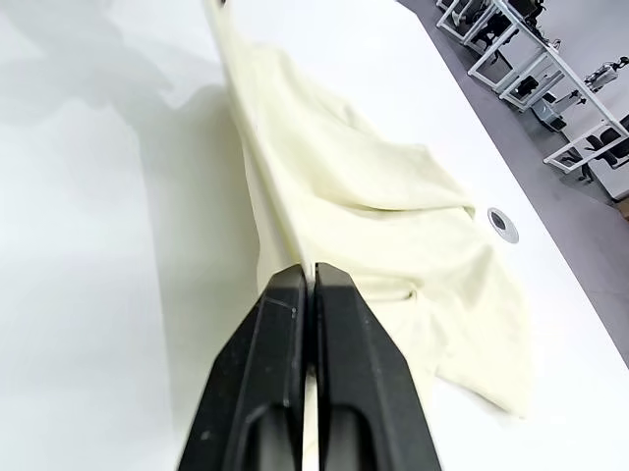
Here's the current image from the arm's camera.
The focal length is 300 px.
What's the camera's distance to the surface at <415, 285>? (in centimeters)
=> Roughly 24.4 cm.
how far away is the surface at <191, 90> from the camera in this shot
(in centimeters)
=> Roughly 25.2 cm.
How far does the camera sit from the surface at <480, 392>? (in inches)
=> Roughly 9.3 in.
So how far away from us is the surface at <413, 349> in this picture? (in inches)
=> Roughly 8.6 in.
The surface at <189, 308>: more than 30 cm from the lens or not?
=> No.
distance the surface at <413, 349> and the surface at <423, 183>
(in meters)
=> Roughly 0.188 m.
